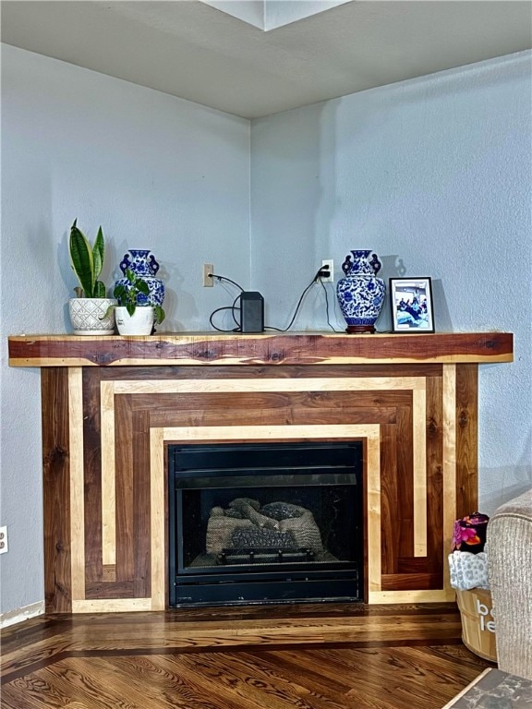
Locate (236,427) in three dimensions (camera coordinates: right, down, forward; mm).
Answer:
(-106, 268, 2594)

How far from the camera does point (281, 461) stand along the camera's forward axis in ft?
8.54

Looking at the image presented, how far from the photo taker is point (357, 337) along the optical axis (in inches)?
99.3

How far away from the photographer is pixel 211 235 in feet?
10.5

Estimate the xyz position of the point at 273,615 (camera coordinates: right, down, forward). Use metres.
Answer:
(0.03, 0.93, 2.54)

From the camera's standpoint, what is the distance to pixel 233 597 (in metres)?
2.62

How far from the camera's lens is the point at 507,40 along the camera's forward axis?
2.43 m

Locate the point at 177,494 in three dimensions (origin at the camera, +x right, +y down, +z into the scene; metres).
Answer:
(-0.32, 0.51, 2.60)

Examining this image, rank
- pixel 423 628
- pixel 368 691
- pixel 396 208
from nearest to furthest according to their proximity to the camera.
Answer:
pixel 368 691 → pixel 423 628 → pixel 396 208

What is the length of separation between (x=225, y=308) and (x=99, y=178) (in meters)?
0.83

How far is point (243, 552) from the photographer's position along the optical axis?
264 cm

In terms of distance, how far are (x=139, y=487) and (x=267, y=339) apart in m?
0.72

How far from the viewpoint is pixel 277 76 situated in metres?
2.76

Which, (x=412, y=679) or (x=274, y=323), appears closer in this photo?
(x=412, y=679)

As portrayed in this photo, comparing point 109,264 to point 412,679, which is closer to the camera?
point 412,679

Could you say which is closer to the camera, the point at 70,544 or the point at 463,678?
the point at 463,678

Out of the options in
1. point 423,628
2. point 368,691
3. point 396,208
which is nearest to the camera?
point 368,691

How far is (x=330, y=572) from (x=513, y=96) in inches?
73.2

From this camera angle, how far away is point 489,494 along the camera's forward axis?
2.68 m

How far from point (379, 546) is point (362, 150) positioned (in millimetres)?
1605

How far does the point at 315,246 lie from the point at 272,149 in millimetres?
525

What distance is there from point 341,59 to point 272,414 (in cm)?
132

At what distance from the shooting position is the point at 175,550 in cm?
260
